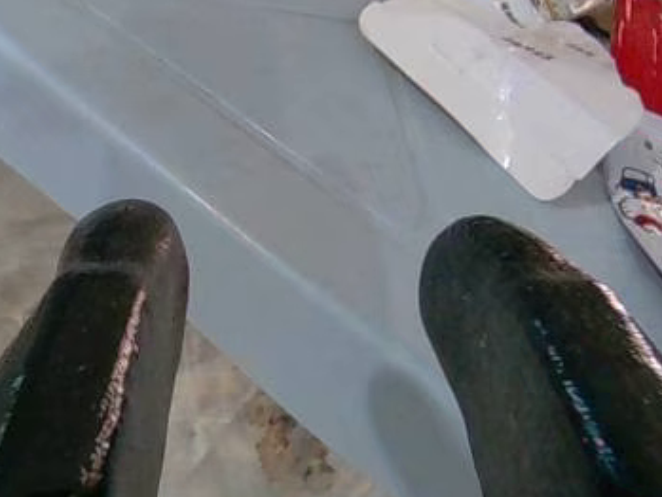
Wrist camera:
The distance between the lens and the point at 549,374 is 0.073 m.
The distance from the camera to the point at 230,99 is 0.227 m.
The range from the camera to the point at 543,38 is 0.264 m.
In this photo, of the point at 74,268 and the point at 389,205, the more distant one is the point at 389,205.
